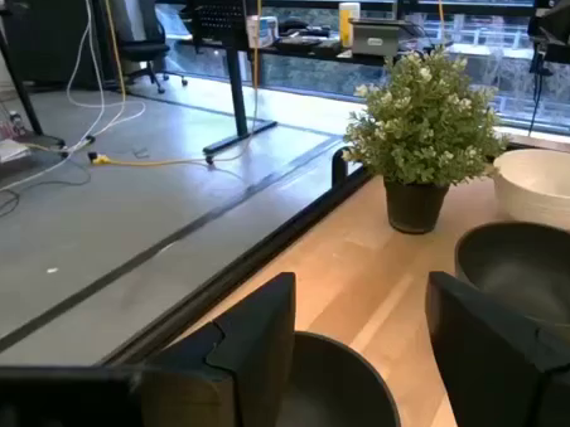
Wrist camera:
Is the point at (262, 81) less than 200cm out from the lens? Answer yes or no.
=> No.
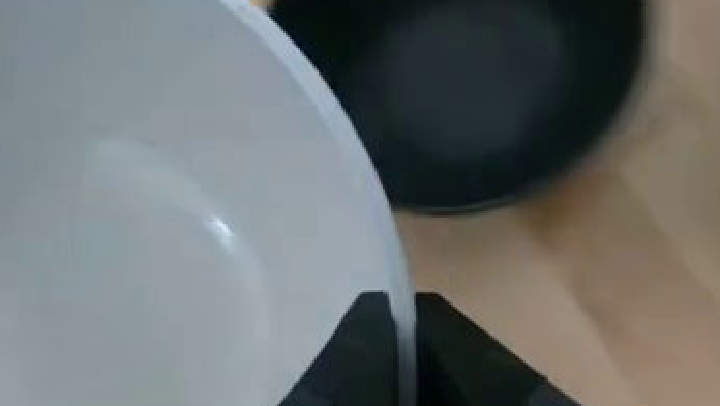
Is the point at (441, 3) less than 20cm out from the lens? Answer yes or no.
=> No.
